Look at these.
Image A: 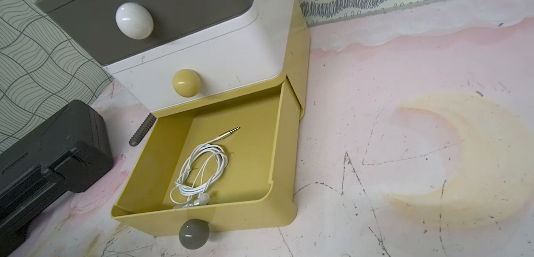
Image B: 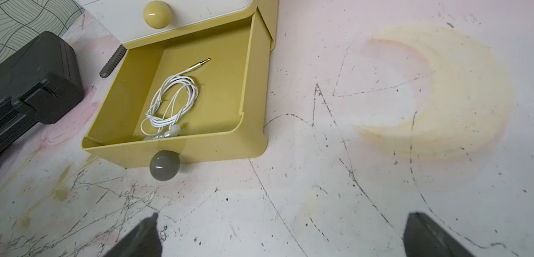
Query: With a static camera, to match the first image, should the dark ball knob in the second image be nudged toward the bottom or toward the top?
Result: Toward the bottom.
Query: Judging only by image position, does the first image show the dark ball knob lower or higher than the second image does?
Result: Lower.
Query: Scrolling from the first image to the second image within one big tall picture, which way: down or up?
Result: Down.
